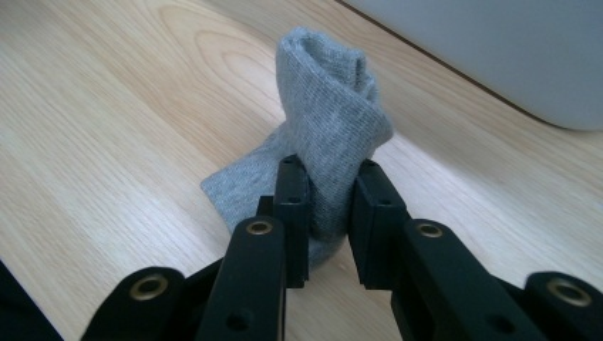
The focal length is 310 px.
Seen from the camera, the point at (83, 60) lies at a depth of 166 mm.
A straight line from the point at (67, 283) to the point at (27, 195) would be 48 mm long.
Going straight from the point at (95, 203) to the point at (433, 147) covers 155 mm.
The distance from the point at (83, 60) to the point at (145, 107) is 50 mm.
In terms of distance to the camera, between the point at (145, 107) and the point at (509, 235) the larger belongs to the point at (145, 107).
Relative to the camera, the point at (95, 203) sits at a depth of 140 mm.
